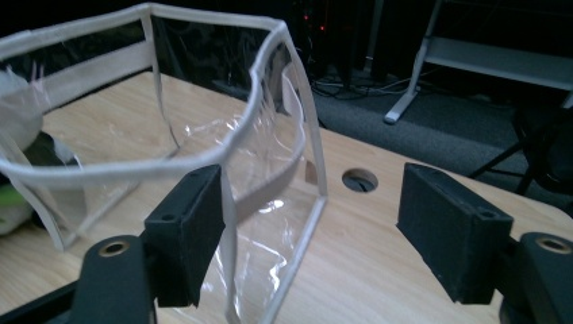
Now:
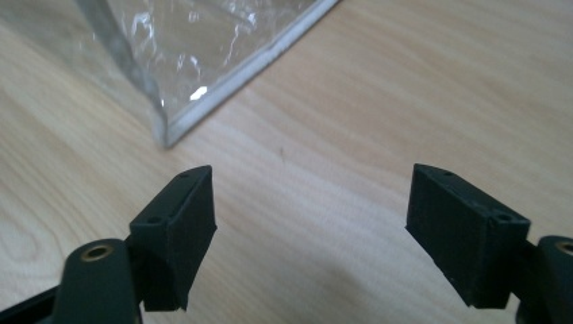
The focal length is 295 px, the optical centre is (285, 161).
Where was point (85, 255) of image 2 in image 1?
on the gripper
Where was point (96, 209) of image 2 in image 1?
out of view
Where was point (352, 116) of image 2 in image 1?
out of view
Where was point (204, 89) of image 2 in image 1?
out of view
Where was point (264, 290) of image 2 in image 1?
out of view
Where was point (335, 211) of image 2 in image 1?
out of view
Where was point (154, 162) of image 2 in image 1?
out of view
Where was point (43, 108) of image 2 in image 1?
out of view
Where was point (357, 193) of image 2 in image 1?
out of view
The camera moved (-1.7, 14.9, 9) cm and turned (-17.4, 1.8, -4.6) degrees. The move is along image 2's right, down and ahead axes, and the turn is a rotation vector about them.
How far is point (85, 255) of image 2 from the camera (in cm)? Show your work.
Match in image 1: it moves with the camera, so can't triangulate
Depth ~ 6.0 cm
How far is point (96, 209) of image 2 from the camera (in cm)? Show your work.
Match in image 1: out of view, so can't triangulate
Depth ~ 13.2 cm
